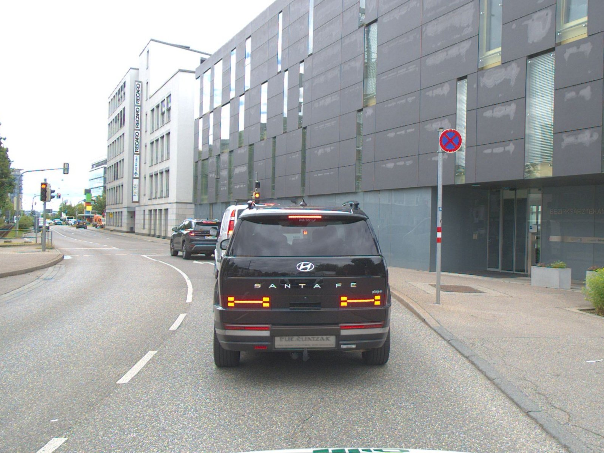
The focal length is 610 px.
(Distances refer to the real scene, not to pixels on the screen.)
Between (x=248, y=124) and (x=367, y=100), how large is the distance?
46.5ft

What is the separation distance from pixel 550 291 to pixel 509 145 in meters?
4.75

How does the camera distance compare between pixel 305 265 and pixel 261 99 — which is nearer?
pixel 305 265

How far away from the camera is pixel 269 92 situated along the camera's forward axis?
3439cm

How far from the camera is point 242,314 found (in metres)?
5.81

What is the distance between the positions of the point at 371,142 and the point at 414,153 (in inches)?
118

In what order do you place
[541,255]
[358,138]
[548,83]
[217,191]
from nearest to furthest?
[548,83]
[541,255]
[358,138]
[217,191]

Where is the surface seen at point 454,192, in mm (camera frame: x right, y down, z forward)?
(5288, -1128, 20875)

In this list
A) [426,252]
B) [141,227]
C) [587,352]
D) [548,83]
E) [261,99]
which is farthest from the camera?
[141,227]

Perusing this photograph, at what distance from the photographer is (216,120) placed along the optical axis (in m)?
44.2

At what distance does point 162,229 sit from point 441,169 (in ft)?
153

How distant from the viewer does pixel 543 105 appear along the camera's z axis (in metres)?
16.0

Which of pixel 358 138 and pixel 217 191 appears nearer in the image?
pixel 358 138

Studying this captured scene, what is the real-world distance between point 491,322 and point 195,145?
162 ft

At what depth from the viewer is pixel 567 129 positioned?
15.1m

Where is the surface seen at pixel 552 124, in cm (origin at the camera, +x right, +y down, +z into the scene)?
(659, -256, 1572)

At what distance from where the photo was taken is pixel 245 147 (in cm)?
3811

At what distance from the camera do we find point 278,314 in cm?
574

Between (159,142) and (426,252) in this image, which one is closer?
(426,252)

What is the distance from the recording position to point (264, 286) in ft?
18.9

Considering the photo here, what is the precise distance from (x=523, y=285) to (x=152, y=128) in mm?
57433

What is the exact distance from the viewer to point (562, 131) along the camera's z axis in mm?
15460

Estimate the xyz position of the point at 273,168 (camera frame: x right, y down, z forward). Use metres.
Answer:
(-1.56, -3.03, 33.74)
